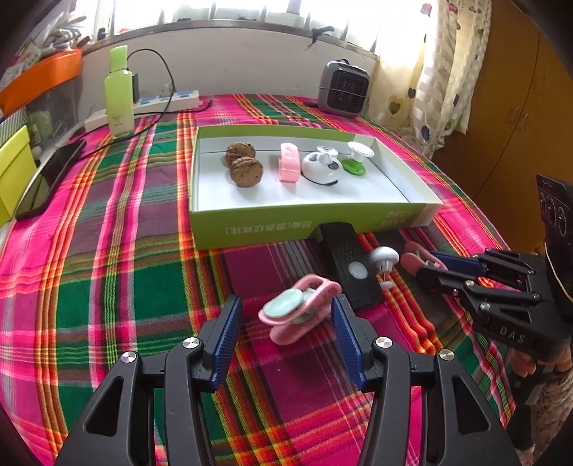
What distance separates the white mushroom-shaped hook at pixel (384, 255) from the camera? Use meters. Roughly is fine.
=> Looks like 0.15 m.
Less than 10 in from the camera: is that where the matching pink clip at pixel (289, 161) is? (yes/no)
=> Yes.
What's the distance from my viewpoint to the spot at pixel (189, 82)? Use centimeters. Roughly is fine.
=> Maybe 43 cm.
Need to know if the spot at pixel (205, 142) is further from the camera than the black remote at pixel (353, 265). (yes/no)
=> Yes.
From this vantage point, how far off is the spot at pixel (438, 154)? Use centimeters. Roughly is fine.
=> 86 cm.
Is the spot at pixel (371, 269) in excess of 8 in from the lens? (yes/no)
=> No.
